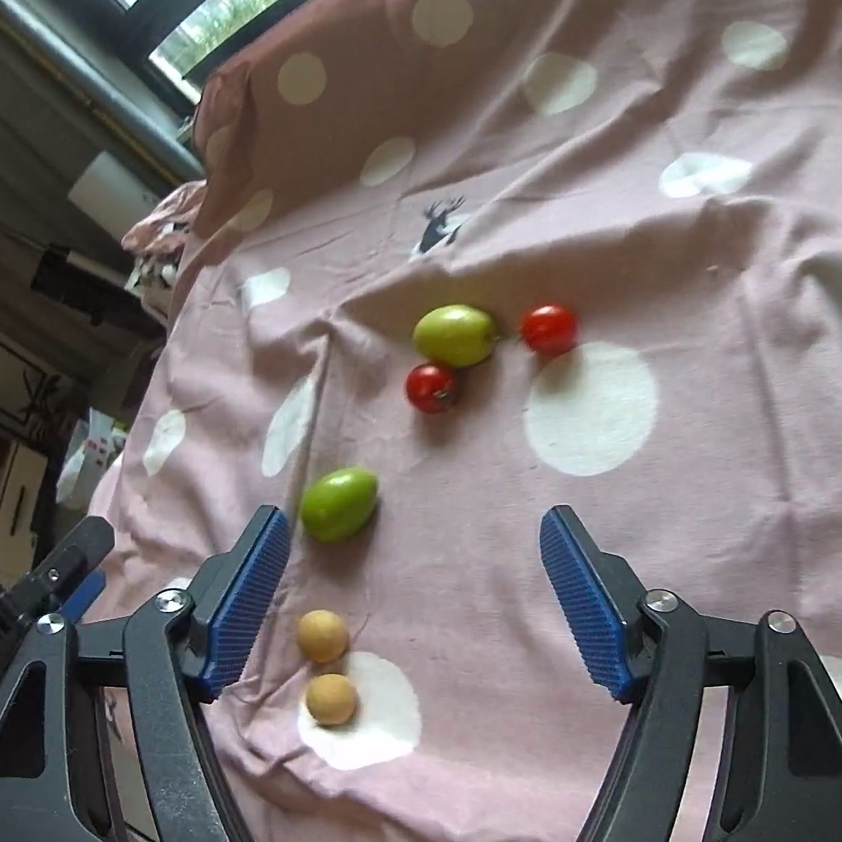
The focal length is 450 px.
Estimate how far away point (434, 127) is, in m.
0.39
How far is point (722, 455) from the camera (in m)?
0.15
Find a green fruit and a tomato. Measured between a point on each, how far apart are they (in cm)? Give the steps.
Green fruit: pixel (339, 505), depth ≈ 22.1 cm
Tomato: pixel (549, 327), depth ≈ 21.4 cm
Gap in the image plane ≈ 13.8 cm
Depth gap = 22.1 - 21.4 = 0.7 cm
Straight-line distance = sqrt(gap in the image plane^2 + depth gap^2) = sqrt(13.8^2 + 0.7^2) = 13.8 cm
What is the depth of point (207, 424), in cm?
35.3
